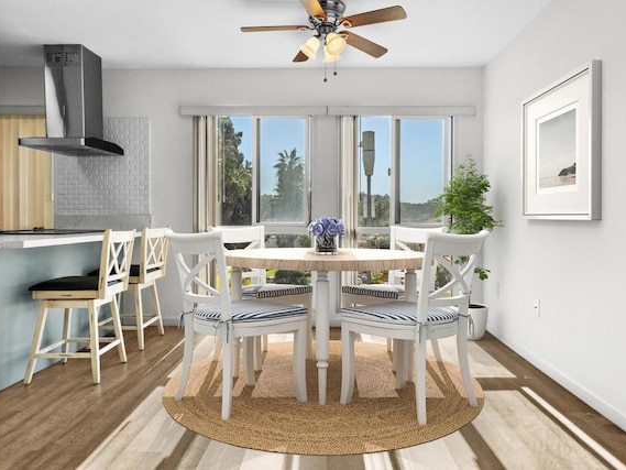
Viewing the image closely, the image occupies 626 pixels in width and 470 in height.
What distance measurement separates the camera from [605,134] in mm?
2555

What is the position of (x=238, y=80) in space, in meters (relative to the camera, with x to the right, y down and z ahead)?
(-0.71, -1.47, 4.74)

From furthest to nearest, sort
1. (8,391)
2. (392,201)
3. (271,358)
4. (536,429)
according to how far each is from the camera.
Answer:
(392,201), (271,358), (8,391), (536,429)

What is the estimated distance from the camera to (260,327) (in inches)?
98.6

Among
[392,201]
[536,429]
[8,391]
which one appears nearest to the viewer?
[536,429]

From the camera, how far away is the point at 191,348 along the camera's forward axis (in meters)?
2.63

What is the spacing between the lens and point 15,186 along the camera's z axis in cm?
497

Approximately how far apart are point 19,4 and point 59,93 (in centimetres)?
95

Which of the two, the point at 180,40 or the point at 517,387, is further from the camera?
the point at 180,40

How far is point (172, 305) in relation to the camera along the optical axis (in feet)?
15.8

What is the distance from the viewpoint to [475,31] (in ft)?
12.3

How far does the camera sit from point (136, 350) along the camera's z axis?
3.82m

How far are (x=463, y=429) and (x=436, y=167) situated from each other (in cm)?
293

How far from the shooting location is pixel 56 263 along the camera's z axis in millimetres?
3488

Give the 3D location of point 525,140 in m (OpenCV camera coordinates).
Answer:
(1.54, -0.69, 3.56)

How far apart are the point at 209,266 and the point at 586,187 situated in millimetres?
3309

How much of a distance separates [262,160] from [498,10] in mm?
2421

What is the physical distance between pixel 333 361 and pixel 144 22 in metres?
2.81

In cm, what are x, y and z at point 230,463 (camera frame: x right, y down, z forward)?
(-33, 91, 199)

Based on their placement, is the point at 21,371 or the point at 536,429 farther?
the point at 21,371

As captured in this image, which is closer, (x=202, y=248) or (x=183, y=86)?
(x=202, y=248)

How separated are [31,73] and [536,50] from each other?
14.6 feet

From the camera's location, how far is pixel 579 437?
2233 millimetres
